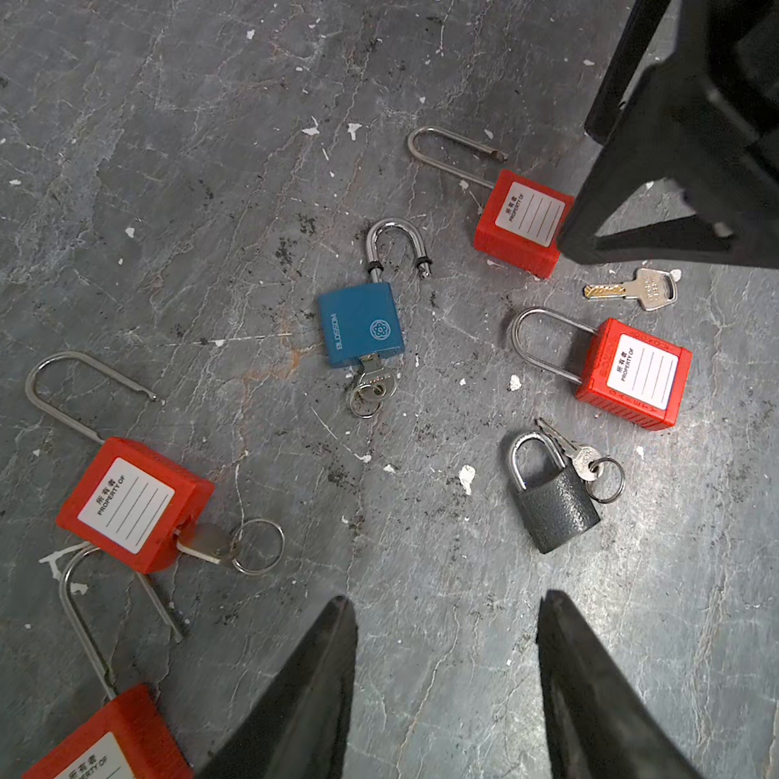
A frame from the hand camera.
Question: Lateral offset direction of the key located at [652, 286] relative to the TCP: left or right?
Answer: right

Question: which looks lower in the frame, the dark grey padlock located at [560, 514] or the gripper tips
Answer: the gripper tips

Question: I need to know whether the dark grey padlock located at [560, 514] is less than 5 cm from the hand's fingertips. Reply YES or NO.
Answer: NO

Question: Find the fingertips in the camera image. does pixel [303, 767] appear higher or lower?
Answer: lower

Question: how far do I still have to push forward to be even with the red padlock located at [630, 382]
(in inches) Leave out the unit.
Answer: 5.0

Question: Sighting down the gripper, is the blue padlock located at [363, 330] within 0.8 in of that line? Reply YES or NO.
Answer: NO

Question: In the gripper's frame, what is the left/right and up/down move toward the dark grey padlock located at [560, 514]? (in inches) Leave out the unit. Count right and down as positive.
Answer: 2.1, 2.3

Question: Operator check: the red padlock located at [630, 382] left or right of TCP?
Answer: right

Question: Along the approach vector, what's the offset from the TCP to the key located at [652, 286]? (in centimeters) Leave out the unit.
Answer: 17.9

